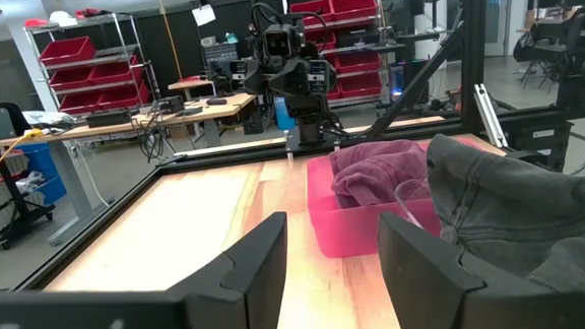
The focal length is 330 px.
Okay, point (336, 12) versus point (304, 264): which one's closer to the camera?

From the camera's viewpoint, the closer of point (336, 12) and point (304, 264) is point (304, 264).

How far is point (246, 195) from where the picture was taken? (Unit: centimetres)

Along the camera's viewing axis, point (246, 195) is 60.5 centimeters out.

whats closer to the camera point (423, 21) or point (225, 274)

Of point (423, 21) and point (225, 274), nearest the camera position is point (225, 274).

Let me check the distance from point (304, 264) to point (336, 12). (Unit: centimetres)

The straight-line distance between point (304, 264) and point (336, 12) is 364.8 centimeters.

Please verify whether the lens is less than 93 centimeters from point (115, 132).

No.

